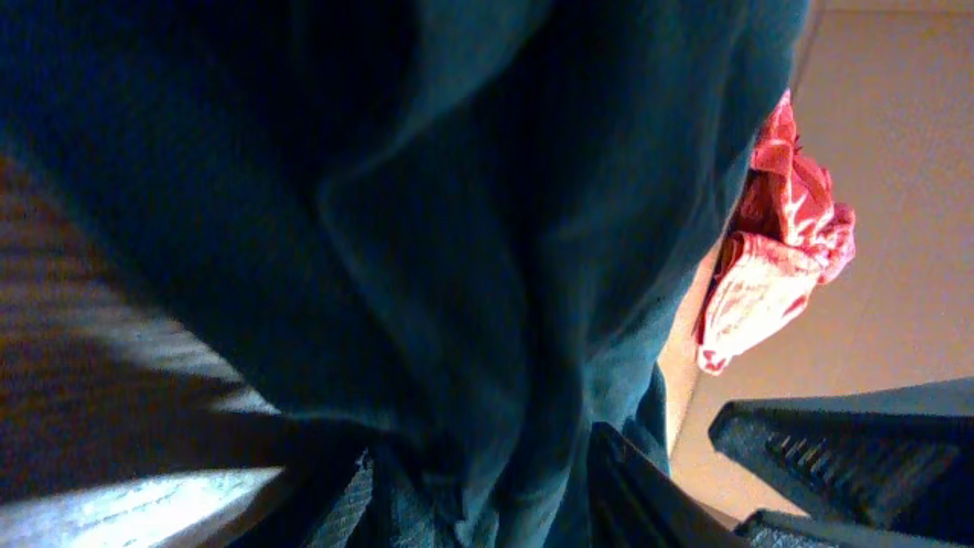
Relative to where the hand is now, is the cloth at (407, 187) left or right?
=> left
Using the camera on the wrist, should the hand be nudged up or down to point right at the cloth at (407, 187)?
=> up
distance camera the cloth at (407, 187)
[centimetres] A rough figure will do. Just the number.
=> 7
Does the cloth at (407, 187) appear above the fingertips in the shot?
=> yes
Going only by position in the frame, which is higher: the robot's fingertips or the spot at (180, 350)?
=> the spot at (180, 350)
